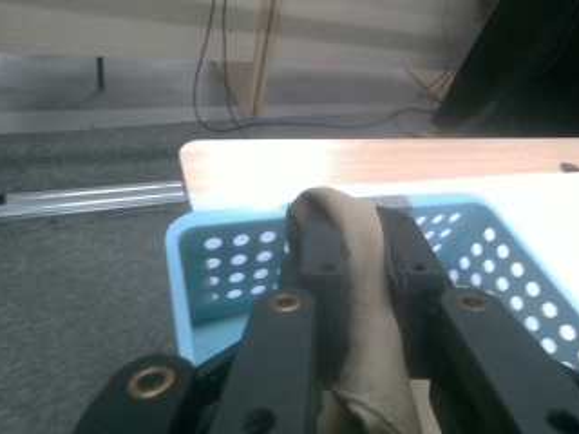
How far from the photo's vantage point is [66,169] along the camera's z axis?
1175mm

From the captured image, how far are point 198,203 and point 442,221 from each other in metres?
0.187

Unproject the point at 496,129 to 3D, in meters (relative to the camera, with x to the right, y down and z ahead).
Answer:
(0.828, -0.351, 1.501)

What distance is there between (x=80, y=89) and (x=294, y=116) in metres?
0.788

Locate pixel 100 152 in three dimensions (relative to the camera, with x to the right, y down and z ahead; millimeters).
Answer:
(-580, -198, 1247)

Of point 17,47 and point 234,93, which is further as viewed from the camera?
point 234,93

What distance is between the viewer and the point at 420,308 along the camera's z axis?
0.258ft

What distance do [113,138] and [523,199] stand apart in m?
1.236

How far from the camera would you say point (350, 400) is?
0.074m

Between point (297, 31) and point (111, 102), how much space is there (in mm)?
705

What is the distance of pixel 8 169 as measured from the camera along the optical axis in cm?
113.2

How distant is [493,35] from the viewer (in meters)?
1.327

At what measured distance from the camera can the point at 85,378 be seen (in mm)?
826

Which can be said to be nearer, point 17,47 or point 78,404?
point 78,404

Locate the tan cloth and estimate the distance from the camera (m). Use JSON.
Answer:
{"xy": [364, 301], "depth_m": 0.085}

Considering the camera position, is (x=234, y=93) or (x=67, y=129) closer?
(x=67, y=129)

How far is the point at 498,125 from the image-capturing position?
1493 millimetres

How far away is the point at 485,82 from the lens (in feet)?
4.730
